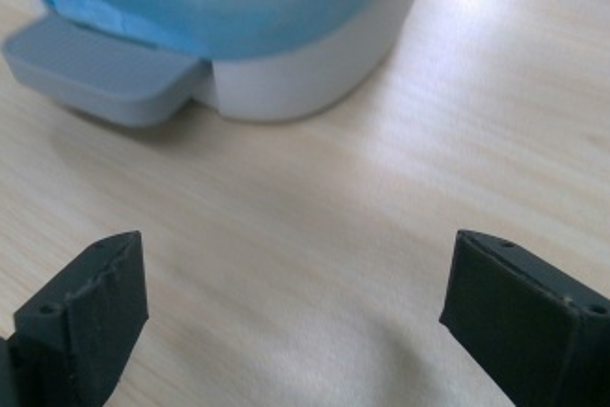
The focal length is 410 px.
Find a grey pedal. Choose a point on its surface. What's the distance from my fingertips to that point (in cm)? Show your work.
Where the fingertips would meet: at (289, 253), depth ≈ 11.2 cm
Grey pedal: at (129, 80), depth ≈ 12.9 cm
Forward = object depth - fingertip depth = 12.9 - 11.2 = 1.7 cm
Right of the fingertips ≈ -5.0 cm
Down from the fingertips ≈ -5.4 cm
Total distance = √(forward² + right² + down²) = √(1.7² + (-5.0)² + (-5.4)²) = 7.6 cm
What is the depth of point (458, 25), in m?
0.207
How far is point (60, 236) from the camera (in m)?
0.136
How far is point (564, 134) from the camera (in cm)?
16.6
